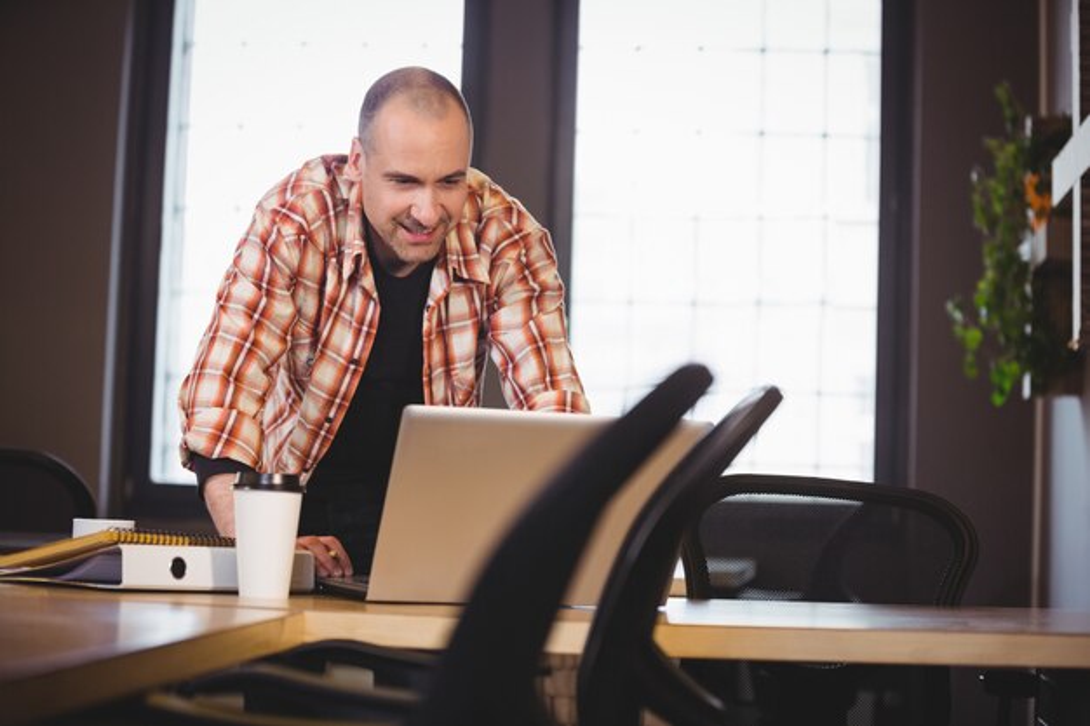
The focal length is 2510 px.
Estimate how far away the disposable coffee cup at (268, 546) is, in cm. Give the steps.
Endpoints: (268, 473), (268, 603)
Real size ≈ 14.7 cm
Size in the image = 603 - 473 = 130 px
Distance from the camera = focal length * real size / size in the image = 2510 * 14.7 / 130 = 283.8 cm
